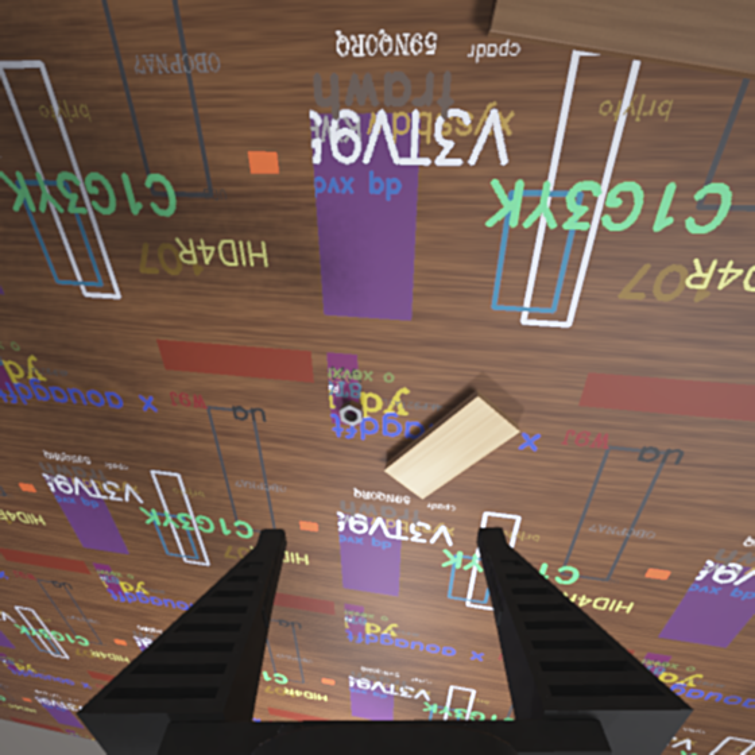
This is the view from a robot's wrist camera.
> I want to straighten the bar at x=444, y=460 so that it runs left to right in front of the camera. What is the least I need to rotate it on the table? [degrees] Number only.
51
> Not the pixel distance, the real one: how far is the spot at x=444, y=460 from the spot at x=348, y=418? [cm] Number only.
6.4
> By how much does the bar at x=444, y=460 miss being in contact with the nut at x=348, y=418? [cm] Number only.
3.5
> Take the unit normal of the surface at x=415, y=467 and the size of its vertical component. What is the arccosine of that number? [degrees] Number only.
0
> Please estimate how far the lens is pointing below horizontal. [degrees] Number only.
58
